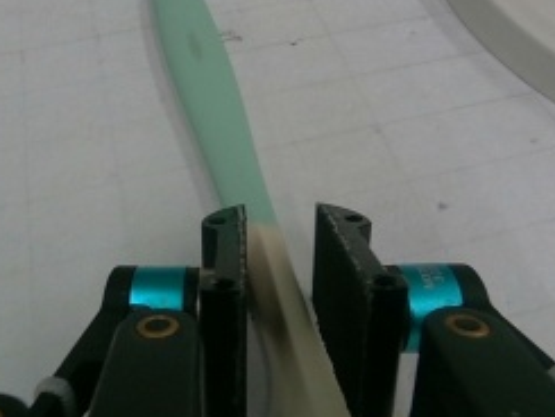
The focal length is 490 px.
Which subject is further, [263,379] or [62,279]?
[62,279]

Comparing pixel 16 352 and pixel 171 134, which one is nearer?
pixel 16 352

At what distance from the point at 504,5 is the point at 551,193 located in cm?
6.0

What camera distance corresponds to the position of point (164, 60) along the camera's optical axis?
0.150 meters

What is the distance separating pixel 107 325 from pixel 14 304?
0.157ft

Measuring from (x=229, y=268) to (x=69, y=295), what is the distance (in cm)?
5.3

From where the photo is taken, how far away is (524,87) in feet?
0.496

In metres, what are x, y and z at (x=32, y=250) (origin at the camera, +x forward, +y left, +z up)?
(0.112, 0.059, -0.010)

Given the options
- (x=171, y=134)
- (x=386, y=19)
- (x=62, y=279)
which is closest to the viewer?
(x=62, y=279)

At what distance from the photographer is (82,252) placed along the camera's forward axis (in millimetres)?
113

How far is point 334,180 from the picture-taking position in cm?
12.9

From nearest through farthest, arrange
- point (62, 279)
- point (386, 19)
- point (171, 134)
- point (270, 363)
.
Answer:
point (270, 363)
point (62, 279)
point (171, 134)
point (386, 19)

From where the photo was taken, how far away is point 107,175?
12.5cm

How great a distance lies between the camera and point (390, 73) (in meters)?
0.152

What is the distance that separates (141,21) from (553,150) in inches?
5.03

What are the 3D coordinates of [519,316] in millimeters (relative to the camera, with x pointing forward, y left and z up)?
(112, -52, -24)

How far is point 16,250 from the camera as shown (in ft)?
0.368

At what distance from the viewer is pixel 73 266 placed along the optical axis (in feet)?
0.364

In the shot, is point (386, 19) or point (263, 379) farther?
point (386, 19)

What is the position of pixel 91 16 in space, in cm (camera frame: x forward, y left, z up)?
(16.0, 6.2, 6.3)

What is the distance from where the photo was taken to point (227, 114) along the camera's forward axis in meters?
0.134

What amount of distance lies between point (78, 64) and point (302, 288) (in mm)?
101

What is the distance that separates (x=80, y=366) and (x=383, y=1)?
153 millimetres
